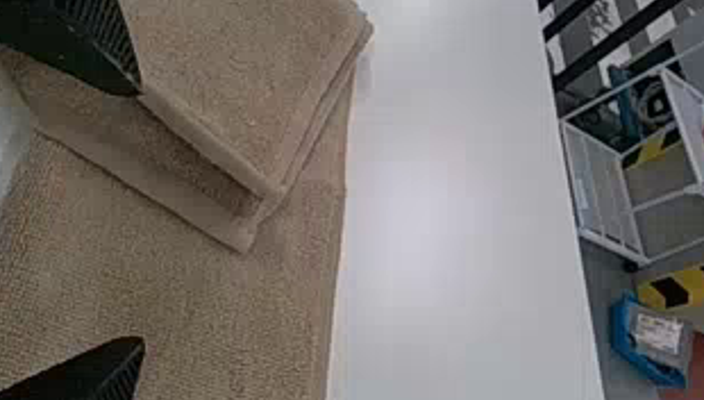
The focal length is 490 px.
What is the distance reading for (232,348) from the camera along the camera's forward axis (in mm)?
228

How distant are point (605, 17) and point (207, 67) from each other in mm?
3505

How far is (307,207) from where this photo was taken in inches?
11.22

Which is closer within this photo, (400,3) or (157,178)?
(157,178)

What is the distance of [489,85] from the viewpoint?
1.526 feet

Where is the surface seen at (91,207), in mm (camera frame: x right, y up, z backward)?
(-119, -4, -221)

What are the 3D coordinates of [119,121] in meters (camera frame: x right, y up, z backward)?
(-0.114, 0.038, -0.238)

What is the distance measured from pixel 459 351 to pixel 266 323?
131 mm

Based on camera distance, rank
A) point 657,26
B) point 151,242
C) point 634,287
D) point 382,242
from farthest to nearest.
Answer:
point 657,26, point 634,287, point 382,242, point 151,242

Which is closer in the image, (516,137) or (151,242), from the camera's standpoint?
(151,242)

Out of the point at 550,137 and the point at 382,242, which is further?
the point at 550,137

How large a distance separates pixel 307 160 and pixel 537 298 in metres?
0.202

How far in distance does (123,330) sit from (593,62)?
217.7 cm

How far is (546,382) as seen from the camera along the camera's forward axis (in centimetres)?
33.5

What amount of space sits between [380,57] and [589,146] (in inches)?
77.83

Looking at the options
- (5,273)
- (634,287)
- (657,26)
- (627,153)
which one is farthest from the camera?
(657,26)

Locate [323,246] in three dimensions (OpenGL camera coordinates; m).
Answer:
(-0.017, -0.027, -0.280)

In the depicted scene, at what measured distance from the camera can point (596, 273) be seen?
188.6cm

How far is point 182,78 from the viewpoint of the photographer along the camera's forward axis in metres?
0.275

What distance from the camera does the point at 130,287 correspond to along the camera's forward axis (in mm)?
216

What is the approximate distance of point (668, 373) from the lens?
1.721m

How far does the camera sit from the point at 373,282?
11.59 inches

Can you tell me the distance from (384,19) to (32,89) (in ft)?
0.932
